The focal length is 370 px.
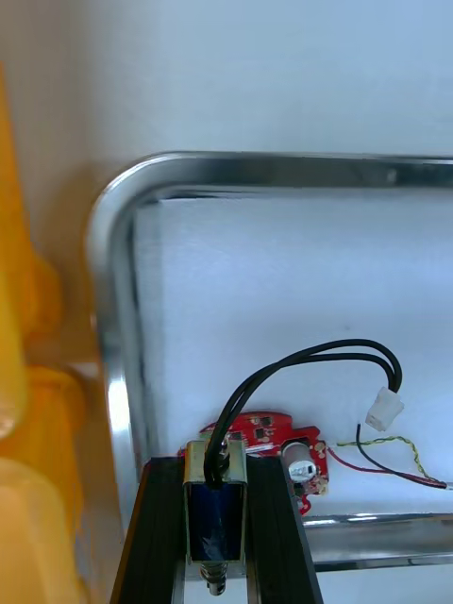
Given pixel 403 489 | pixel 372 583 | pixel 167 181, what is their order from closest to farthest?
pixel 167 181 < pixel 403 489 < pixel 372 583

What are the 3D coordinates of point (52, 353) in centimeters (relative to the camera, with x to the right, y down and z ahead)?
(-8.6, 3.2, 19.3)

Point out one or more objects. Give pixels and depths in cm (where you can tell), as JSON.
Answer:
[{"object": "white plug", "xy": [383, 408], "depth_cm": 22.0}, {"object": "black cable", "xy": [330, 357]}]

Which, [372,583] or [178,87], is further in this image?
[372,583]

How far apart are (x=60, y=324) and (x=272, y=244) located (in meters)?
0.112

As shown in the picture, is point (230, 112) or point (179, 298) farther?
point (179, 298)

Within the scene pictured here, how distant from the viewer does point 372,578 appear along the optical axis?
0.304 metres

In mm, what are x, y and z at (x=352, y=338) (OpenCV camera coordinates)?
(73, 25, 199)

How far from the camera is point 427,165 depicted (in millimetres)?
137

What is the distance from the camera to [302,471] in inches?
8.11

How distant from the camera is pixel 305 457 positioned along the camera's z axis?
20.8 centimetres

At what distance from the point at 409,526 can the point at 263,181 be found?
0.866 feet

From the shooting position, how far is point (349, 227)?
174 mm

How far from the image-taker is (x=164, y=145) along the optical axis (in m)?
0.157

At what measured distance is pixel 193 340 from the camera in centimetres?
19.3

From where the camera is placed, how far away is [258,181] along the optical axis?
13.7 centimetres

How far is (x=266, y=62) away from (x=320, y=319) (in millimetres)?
120

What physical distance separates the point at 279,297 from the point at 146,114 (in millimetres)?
103
